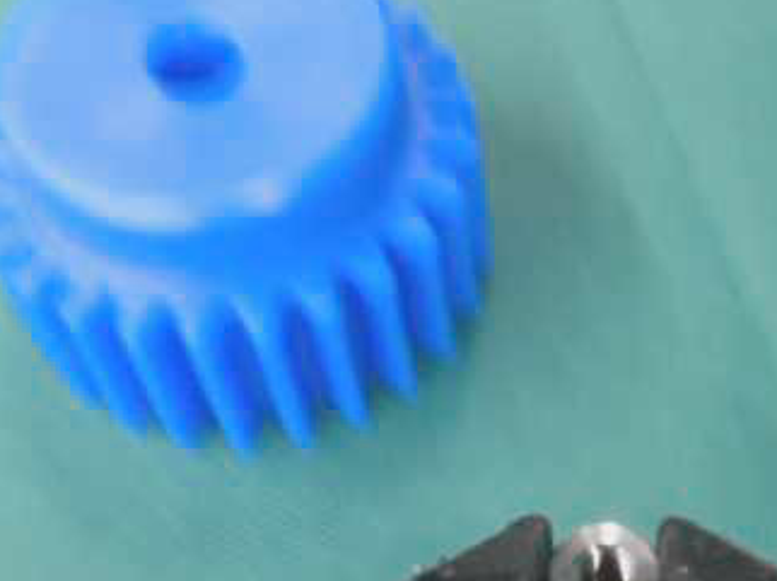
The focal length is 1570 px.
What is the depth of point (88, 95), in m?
0.227
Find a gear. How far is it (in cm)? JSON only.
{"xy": [228, 198], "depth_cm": 21.8}
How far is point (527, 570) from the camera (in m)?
0.132
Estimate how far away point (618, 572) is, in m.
0.150
